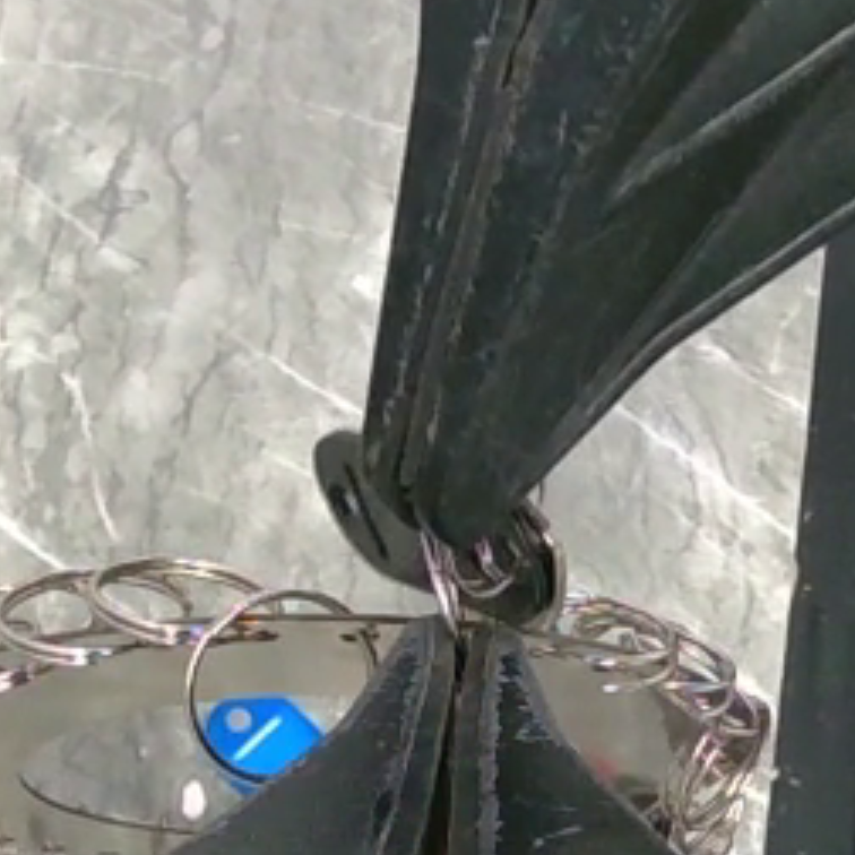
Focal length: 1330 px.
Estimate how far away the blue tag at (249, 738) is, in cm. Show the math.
True span ≈ 1.9 cm
Endpoints: (222, 755), (297, 709)
Span in the image = sqrt((297 - 222)^2 + (755 - 709)^2) = 88 px
Depth = focal length * true span / span in the image = 1330 * 1.9 / 88 = 28.7 cm
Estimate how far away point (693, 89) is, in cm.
11.8
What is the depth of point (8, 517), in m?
0.30
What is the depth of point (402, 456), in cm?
12.6
